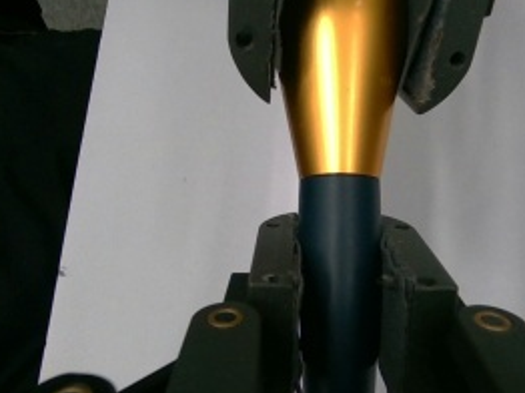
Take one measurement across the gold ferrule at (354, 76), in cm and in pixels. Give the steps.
True size ≈ 2.1 cm
Endpoints: (281, 76), (397, 76)
Apparent size = 397 - 281 = 116 px
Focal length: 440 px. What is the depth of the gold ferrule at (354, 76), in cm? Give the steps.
Depth = focal length × true size / apparent size = 440 × 2.1 / 116 = 8.0 cm
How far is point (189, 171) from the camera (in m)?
0.173
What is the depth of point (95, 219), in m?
0.169
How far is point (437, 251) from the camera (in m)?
0.163
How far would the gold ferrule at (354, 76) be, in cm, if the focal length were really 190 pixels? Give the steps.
Depth = focal length × true size / apparent size = 190 × 2.1 / 116 = 3.4 cm
